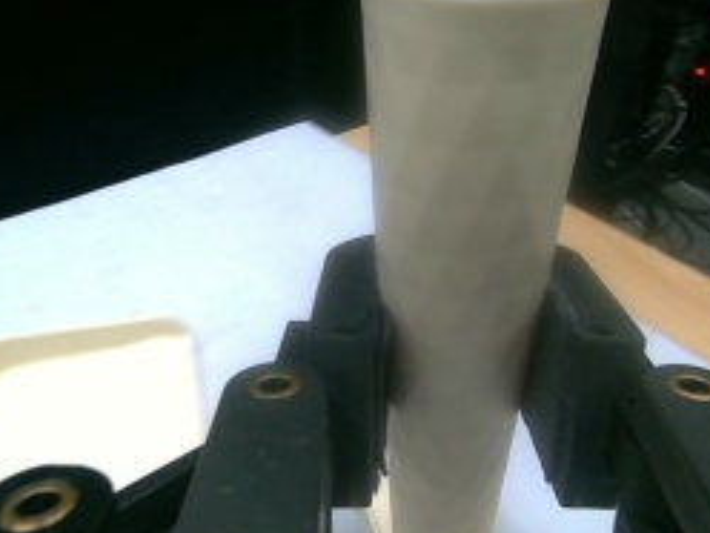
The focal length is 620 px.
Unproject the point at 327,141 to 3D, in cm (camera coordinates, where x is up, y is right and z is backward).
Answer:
(9.5, -2.0, -48.0)

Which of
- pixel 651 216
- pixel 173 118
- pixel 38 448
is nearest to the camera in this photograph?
pixel 38 448

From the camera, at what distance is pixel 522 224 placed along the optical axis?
72 mm

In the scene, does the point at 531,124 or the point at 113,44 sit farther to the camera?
the point at 113,44

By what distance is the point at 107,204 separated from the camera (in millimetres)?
403

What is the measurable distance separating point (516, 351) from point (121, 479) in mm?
211

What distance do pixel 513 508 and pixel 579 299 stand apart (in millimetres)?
186

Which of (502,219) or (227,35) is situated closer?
(502,219)

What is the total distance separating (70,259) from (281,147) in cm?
17.4

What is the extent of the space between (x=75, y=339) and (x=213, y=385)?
0.075 m

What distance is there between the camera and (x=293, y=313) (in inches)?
12.85

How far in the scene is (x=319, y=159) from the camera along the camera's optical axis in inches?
18.02

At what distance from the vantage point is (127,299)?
333 mm

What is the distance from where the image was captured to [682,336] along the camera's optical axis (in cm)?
33.9

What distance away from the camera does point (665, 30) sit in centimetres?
149.1

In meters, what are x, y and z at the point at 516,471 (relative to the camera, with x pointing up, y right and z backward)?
(-0.085, 0.067, -0.253)

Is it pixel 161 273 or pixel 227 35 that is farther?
pixel 227 35

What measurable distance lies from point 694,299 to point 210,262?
29.0cm

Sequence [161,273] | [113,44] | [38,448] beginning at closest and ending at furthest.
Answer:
[38,448], [161,273], [113,44]

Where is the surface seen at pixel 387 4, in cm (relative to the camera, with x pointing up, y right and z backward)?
(2.6, 0.3, -6.1)

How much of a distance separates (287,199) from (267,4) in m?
0.942

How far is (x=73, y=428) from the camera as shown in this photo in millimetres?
268

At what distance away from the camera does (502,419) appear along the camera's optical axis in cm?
9.4
